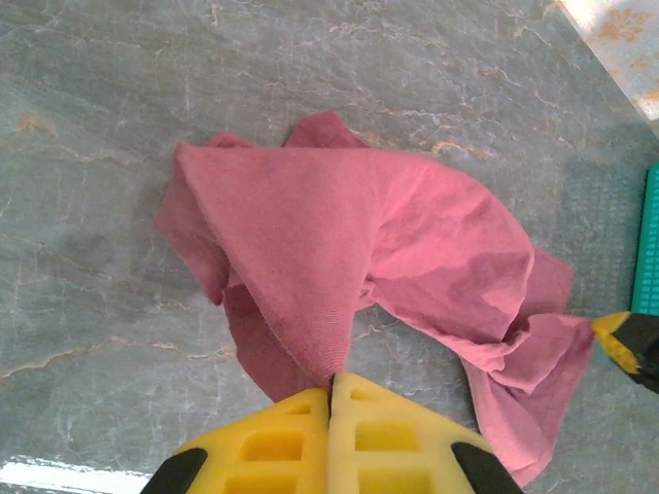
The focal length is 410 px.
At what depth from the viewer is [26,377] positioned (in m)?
0.22

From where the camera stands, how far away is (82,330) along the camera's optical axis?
9.32 inches

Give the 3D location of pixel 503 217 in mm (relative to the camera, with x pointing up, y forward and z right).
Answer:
(25, 334, 148)

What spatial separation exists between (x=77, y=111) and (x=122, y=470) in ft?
0.72

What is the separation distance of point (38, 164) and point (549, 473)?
0.59m

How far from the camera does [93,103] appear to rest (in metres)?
0.24

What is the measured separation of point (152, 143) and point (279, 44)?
0.408 feet

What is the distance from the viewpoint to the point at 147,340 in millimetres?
255

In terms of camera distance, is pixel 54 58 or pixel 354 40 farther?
pixel 354 40

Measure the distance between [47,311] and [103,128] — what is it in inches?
4.42

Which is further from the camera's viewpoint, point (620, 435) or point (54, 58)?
point (620, 435)

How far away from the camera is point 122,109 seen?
0.817ft

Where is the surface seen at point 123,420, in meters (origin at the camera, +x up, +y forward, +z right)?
(-0.106, 0.247, -0.124)

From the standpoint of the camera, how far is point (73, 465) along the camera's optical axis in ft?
0.77

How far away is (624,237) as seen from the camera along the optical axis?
1.900ft

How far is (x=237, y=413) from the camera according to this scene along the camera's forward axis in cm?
28.4

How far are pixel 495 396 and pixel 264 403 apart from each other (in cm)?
23.7

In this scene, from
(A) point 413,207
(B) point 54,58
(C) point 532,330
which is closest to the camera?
(B) point 54,58

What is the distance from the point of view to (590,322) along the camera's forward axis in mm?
452

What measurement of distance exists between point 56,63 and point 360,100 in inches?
8.55

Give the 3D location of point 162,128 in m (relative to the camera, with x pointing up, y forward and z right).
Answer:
(0.078, 0.261, -0.105)

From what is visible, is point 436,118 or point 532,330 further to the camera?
point 532,330

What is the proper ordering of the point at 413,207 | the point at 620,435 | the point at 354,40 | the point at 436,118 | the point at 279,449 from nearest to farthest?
the point at 279,449, the point at 413,207, the point at 354,40, the point at 436,118, the point at 620,435
